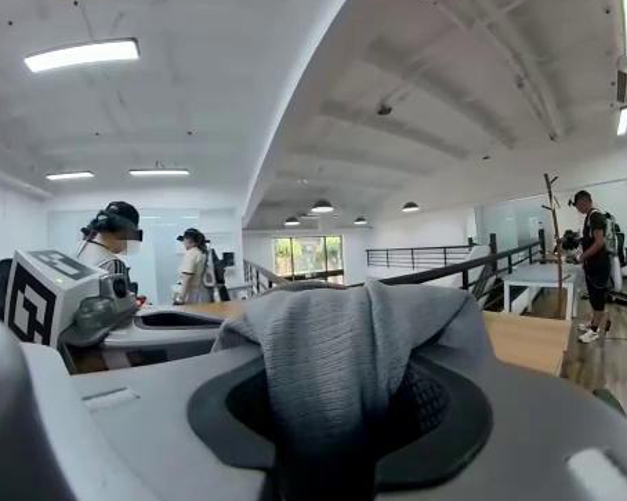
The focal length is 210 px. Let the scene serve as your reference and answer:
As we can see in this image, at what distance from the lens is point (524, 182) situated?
3.758m

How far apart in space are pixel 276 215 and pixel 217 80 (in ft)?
18.559

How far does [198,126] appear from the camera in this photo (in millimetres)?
3731

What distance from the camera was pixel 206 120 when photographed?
11.754ft

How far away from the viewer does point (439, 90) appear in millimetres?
2440

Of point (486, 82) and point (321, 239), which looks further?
point (321, 239)

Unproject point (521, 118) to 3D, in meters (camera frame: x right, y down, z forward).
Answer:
(4.332, -2.739, 2.587)

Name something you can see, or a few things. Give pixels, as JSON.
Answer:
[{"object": "cloth", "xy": [337, 356]}]

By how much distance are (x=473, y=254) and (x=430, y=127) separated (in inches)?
130.65

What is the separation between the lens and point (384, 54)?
194.8 cm

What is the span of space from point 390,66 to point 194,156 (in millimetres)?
5076

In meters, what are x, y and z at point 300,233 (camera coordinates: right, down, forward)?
(-0.531, -0.651, 8.331)

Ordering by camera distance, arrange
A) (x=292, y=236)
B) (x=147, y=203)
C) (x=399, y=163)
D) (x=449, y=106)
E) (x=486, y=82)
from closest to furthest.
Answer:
(x=486, y=82) < (x=449, y=106) < (x=147, y=203) < (x=399, y=163) < (x=292, y=236)

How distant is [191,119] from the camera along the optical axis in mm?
3463

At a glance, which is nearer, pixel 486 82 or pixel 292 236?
pixel 486 82

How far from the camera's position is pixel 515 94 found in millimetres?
2026

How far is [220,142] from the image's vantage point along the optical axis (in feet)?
14.581

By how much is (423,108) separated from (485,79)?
132.6 centimetres
